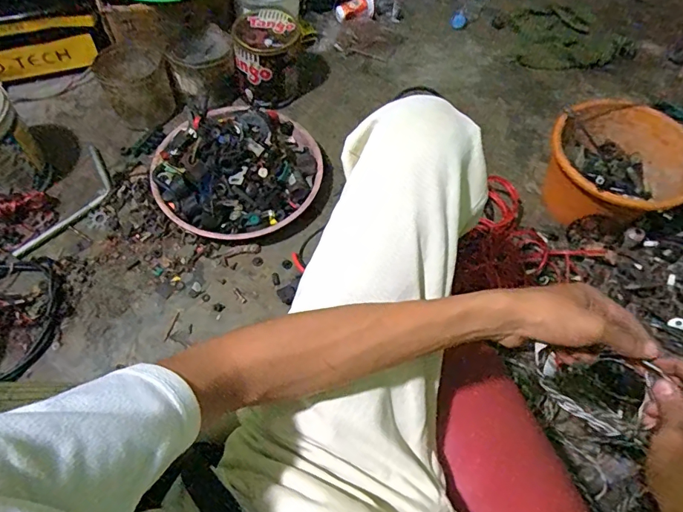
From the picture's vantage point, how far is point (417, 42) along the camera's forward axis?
1184 millimetres

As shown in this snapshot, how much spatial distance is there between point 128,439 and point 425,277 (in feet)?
0.91

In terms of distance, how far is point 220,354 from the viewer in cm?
32.7

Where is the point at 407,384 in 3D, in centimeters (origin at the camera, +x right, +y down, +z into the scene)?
(6.2, 12.1, 43.4)

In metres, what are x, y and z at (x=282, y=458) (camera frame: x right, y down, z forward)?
(-0.054, 0.182, 0.402)

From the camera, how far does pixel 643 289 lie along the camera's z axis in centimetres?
84.8

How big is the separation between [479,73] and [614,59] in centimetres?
34.1

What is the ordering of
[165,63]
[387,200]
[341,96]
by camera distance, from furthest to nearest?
[341,96] > [165,63] > [387,200]

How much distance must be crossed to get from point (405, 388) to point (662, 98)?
42.60 inches

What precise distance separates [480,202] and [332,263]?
5.98 inches

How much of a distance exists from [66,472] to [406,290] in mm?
288

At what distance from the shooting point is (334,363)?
1.159 feet

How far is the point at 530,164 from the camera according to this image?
39.76 inches

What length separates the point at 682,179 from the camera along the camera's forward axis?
0.83 metres

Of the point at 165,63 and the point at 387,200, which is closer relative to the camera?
the point at 387,200

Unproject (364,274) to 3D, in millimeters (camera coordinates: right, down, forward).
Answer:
(20, 17, 409)

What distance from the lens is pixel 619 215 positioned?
0.88 m

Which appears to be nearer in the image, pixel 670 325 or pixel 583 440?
pixel 583 440

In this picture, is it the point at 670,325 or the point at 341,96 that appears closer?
the point at 670,325

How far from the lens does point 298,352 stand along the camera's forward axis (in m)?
0.35

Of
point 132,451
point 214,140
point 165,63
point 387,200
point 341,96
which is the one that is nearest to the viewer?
point 132,451

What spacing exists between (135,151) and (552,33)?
1078 mm

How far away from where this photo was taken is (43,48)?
96.3 centimetres
